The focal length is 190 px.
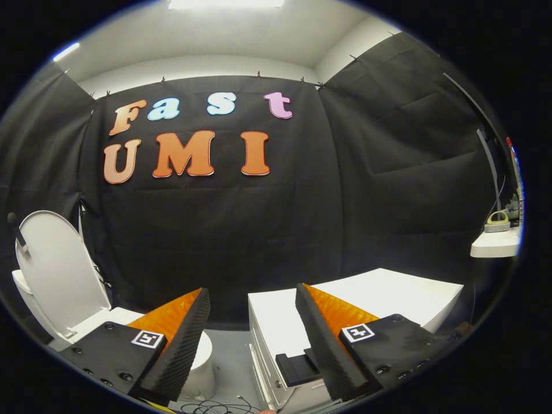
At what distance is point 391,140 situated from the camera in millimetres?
919

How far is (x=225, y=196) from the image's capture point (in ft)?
3.601

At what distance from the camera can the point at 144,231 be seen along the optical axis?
99.5cm

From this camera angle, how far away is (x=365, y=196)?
110.3 centimetres

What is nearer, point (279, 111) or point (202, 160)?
point (202, 160)

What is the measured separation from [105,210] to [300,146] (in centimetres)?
149.2

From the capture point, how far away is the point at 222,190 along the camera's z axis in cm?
109.4

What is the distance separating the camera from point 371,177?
1062 mm

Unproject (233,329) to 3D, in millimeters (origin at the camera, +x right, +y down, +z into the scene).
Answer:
(-292, 1099, 1148)

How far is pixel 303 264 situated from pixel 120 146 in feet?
5.292

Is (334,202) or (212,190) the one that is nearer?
(212,190)

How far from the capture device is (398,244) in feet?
2.915

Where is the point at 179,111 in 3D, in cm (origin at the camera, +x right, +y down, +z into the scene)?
(-65.9, -80.9, 106.3)

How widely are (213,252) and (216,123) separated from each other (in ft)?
3.177

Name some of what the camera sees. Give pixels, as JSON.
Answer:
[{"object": "grey floor", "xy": [227, 351]}, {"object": "white cabinet", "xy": [394, 293]}, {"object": "toilet lid", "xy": [60, 270]}, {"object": "white shelf", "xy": [495, 244]}, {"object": "dark handle", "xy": [299, 368]}, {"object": "white toilet", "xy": [106, 315]}]

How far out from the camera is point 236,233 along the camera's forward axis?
3.630 feet

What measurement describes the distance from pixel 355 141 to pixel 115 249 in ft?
6.271

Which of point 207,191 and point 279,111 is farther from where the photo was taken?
point 279,111
